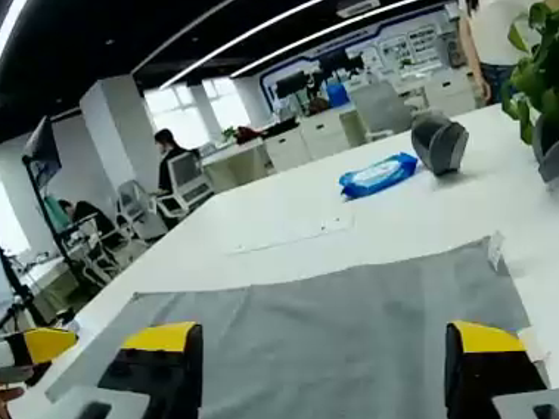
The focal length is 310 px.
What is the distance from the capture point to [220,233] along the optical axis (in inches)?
32.89

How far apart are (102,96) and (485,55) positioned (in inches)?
181.37

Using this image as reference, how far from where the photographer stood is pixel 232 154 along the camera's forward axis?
347.8 centimetres

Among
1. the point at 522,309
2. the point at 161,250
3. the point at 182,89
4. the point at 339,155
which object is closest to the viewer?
the point at 522,309

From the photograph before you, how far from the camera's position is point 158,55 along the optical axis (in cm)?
445.6

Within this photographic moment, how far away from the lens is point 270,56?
19.134 ft

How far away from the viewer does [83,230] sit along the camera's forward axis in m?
2.180

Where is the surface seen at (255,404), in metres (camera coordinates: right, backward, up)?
(-0.029, -0.269, -0.196)

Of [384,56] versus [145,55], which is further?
[384,56]

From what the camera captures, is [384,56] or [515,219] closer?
[515,219]

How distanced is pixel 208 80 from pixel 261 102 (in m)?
1.204

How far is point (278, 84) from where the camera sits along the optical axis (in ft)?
18.395

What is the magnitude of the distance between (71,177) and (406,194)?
4.872 m

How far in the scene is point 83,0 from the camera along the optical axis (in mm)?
2154

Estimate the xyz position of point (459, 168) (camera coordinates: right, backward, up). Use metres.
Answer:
(0.343, -0.524, 0.075)

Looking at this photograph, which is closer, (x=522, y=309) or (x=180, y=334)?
(x=180, y=334)

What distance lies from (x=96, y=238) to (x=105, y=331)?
1977 millimetres

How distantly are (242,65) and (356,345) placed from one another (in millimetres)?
6484

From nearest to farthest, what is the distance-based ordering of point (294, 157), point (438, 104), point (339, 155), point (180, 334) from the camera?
point (180, 334) → point (339, 155) → point (438, 104) → point (294, 157)

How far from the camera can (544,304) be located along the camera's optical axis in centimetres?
20.1

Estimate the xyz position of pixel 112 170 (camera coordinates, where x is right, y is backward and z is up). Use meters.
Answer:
(-2.534, -4.224, 0.543)

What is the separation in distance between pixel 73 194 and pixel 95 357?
4.482 meters

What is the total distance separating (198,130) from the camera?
6060mm
